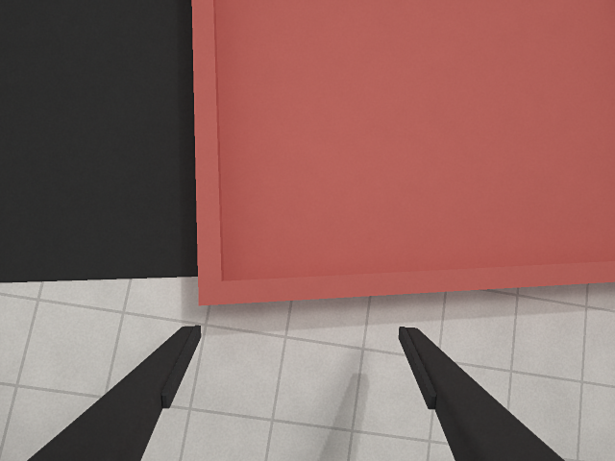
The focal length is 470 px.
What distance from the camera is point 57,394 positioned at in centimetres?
16.1

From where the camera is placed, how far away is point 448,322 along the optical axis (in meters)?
0.180

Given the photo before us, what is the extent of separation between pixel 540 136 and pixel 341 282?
0.106m

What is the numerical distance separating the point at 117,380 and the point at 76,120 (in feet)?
0.317

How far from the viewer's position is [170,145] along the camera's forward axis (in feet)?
0.581

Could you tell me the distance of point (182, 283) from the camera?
17.1 centimetres

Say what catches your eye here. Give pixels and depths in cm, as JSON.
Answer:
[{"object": "tray", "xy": [441, 147], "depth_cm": 18.6}]

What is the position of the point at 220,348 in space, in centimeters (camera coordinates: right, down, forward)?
(-3.2, 4.3, 16.9)

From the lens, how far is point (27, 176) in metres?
0.170

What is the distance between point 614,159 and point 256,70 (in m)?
0.153

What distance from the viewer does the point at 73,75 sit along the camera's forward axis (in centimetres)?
17.7

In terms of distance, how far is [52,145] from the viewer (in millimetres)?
172

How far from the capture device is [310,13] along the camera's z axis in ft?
0.618

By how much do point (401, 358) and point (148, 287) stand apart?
0.097m

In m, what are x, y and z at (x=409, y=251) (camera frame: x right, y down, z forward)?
(0.039, 0.008, 0.179)
